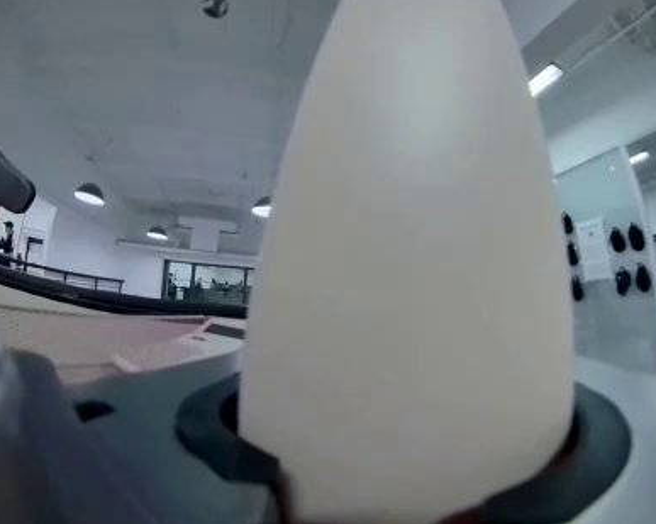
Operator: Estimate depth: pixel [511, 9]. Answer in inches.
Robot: 27.8 inches
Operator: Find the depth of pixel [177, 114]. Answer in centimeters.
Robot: 350.6 centimeters
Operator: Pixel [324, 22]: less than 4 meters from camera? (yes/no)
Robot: yes
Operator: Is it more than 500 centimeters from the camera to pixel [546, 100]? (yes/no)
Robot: no
